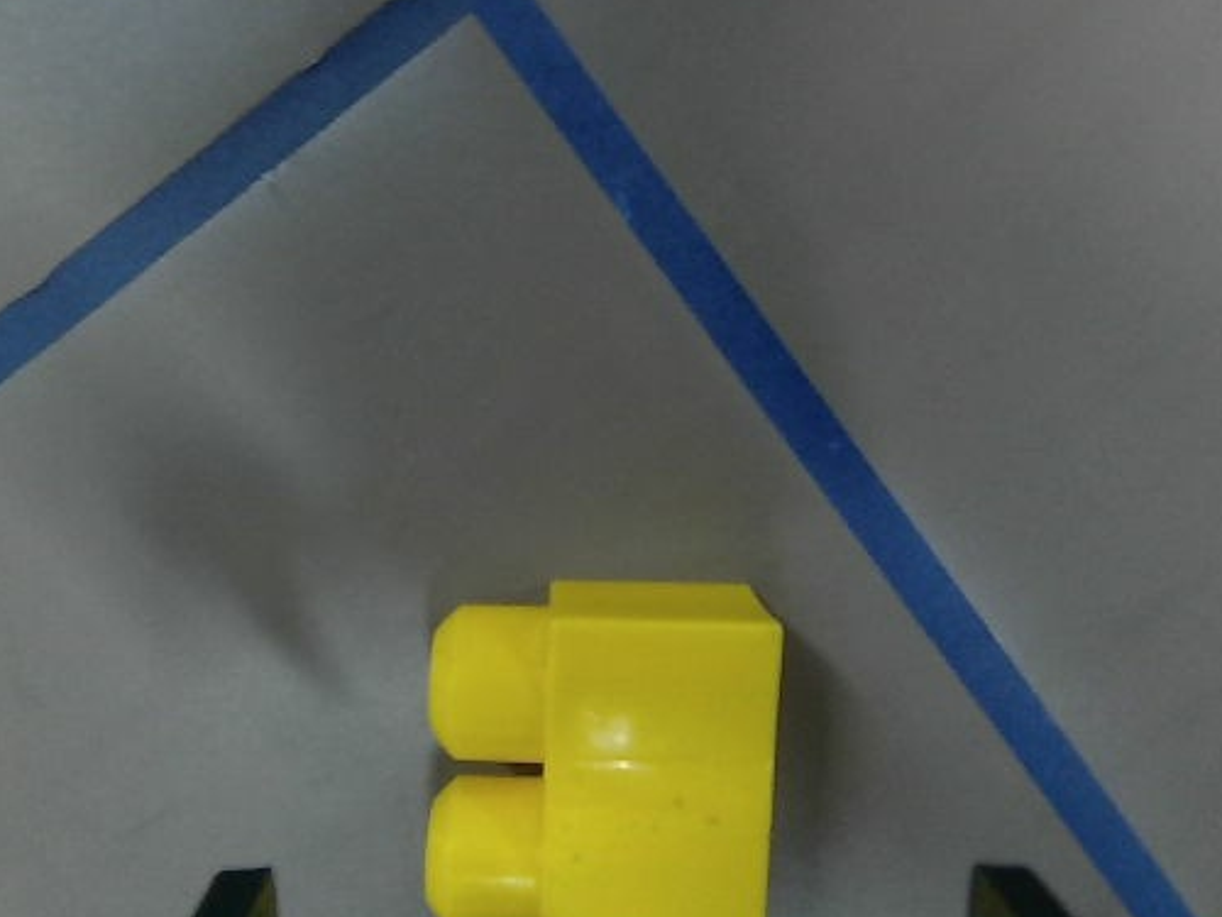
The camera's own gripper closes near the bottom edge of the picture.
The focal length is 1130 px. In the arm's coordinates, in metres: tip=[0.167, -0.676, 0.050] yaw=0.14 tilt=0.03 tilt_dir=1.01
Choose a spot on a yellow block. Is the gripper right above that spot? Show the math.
Yellow block: pixel (624, 857)
Going straight down, the gripper lands at: (615, 815)
Offset right in the picture ≈ 0.001 m
Offset up in the picture ≈ -0.007 m
Picture right, in the arm's axes = (cos(yaw), sin(yaw)) = (cos(0.14), sin(0.14)) = (0.990, 0.140)
Picture up, in the arm's axes = (-sin(yaw), cos(yaw)) = (-0.140, 0.990)
Move = offset right · picture right + offset up · picture up = 0.001 · (0.990, 0.140) + (-0.007) · (-0.140, 0.990) = (0.002, -0.007) m
Target = tip + move = (0.167, -0.676) + (0.002, -0.007) = (0.169, -0.683) m
Distance to move = √(0.002² + (-0.007)²) = 0.007 m
Lined up (within 0.02 m)? 0.007 < 0.02, so yes
